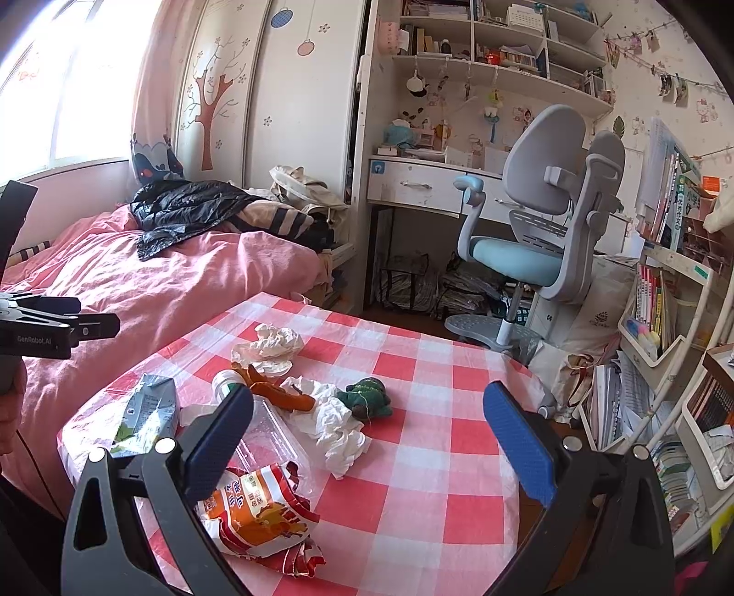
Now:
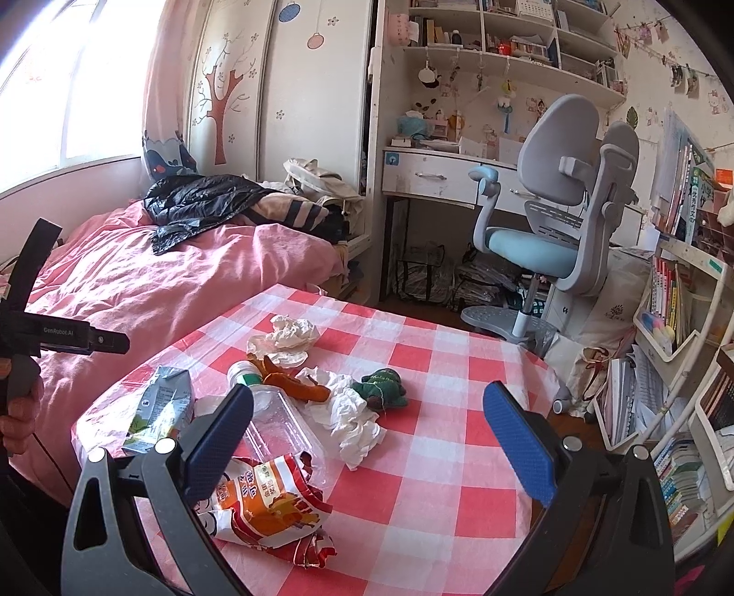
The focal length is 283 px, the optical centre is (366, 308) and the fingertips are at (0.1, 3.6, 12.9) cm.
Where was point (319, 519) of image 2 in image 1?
[307, 528]
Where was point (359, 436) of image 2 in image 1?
[344, 445]
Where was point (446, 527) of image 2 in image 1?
[433, 534]
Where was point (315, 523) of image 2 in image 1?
[303, 533]
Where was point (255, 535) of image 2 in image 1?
[243, 545]
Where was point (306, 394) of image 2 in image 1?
[291, 404]
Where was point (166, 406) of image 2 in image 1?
[151, 415]
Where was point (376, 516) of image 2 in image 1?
[363, 525]
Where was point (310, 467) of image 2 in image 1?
[296, 477]
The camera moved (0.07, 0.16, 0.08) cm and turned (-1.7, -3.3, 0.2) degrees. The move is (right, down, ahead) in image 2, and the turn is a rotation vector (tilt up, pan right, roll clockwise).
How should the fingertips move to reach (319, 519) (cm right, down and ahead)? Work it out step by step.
Same point in image 1: (307, 528)
Lens distortion: too large to triangulate
Estimated depth ≈ 14.5 cm
Right of the camera ≈ -3.0 cm
Down from the camera ≈ 13.8 cm
From the fingertips = (right, down, depth) − fingertips = (-3.0, 13.8, 14.5) − (0.1, 3.6, 12.9) = (-3.1, 10.2, 1.6) cm
Would closing now pinch that exact spot? no
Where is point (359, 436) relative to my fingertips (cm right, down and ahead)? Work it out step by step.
Same point in image 1: (344, 445)
Lens distortion: small
With the camera's turn undone = (344, 445) rotated by (1.7, 3.3, -0.2) degrees = (361, 434)
Disparity in x = 361 − 359 = 2 px, too small to triangulate
Estimated depth ≈ 24.8 cm
Right of the camera ≈ -0.7 cm
Down from the camera ≈ 12.1 cm
From the fingertips = (right, down, depth) − fingertips = (-0.7, 12.1, 24.8) − (0.1, 3.6, 12.9) = (-0.8, 8.5, 11.9) cm
Would closing now pinch that exact spot? no
